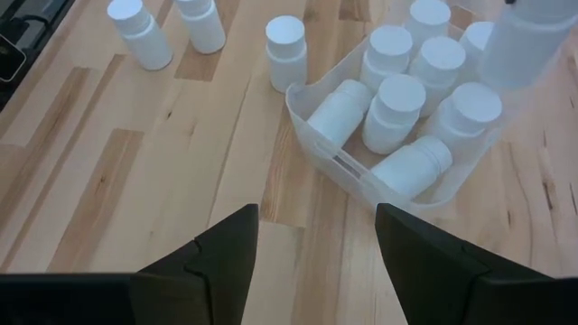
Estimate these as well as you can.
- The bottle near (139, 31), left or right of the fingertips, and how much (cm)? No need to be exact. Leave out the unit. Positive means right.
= -17
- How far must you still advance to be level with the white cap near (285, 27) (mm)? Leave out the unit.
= 196
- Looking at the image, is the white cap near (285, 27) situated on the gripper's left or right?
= left
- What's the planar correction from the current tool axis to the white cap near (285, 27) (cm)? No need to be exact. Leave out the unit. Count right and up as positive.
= [-2, 8]
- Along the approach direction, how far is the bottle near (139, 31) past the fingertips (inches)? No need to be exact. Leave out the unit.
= 9
